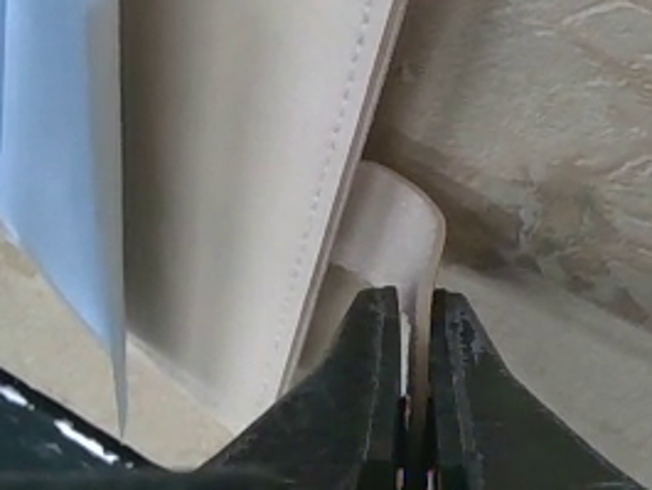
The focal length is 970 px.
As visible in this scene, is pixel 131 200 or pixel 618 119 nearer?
pixel 618 119

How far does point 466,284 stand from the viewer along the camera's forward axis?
16.1cm

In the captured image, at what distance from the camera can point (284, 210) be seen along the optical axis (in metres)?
0.154

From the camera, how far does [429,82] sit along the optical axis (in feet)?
0.471

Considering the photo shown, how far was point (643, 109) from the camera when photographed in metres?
0.129

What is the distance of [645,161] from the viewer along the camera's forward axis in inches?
5.21

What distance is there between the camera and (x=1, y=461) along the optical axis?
0.271 m

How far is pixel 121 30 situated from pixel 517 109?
0.066 m

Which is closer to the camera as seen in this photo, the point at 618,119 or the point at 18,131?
the point at 618,119

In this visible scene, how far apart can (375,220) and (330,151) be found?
0.017 m

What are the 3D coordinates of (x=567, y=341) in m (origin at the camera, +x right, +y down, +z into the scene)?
(0.039, 0.016, 0.156)

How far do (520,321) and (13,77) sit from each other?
97mm

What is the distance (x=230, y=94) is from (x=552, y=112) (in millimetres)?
49

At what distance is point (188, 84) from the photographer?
155 millimetres

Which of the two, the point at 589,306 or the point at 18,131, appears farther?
the point at 18,131

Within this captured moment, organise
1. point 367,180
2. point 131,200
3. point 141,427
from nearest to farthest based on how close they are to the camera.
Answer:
point 367,180, point 131,200, point 141,427

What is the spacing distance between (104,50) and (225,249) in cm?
3.9

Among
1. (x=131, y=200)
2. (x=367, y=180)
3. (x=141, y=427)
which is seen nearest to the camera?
(x=367, y=180)

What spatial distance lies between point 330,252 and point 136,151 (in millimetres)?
40

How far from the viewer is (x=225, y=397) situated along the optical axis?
18.6 centimetres

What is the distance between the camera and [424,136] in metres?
0.149

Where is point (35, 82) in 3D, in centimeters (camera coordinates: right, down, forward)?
(-4.9, -2.8, 16.8)

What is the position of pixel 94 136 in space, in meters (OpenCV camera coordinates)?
(-0.037, -0.018, 0.160)
